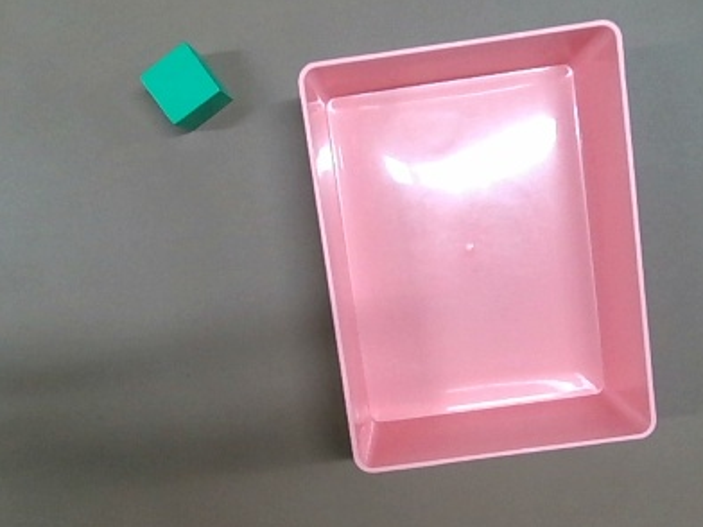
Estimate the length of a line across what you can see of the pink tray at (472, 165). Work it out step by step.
Real size ≈ 32.5 cm
Edge pixels: (458, 44), (511, 453)
Apparent size = √((511 - 458)² + (453 - 44)²) = 412 px
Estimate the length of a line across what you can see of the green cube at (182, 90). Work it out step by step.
Real size ≈ 5.1 cm
Edge pixels: (161, 107), (209, 70)
Apparent size = √((209 - 161)² + (107 - 70)²) = 61 px
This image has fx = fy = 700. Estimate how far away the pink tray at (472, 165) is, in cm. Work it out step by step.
Distance = focal length · real size / apparent size = 700 · 32.5 / 412 = 55.2 cm
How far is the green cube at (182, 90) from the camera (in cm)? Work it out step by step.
Distance = focal length · real size / apparent size = 700 · 5.1 / 61 = 58.5 cm
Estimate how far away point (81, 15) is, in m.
0.61
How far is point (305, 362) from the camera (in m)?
0.65
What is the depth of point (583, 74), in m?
0.58
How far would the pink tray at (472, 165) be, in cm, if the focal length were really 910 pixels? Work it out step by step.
Distance = focal length · real size / apparent size = 910 · 32.5 / 412 = 71.8 cm
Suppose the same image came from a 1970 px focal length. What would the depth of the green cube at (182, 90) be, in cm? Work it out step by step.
Distance = focal length · real size / apparent size = 1970 · 5.1 / 61 = 164.7 cm
